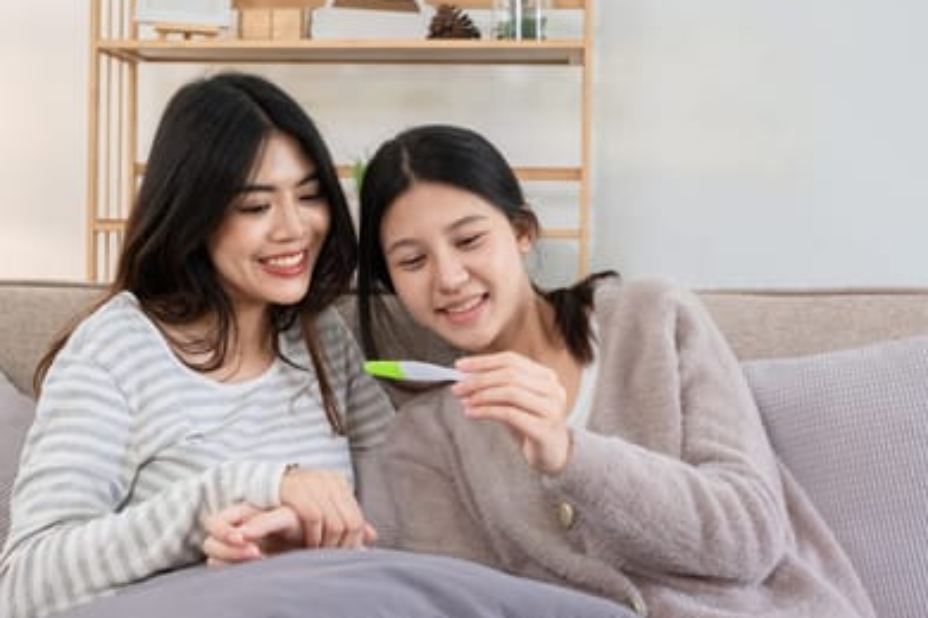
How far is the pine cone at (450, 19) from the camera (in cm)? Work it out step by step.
Edge pixels: (426, 34), (481, 34)
True size ≈ 12.2 cm
Size in pixels = 481 − 426 = 55 px
Focal length ≈ 1500 px
Distance from the camera = focal length × true size / size in pixels = 1500 × 12.2 / 55 = 332.7 cm
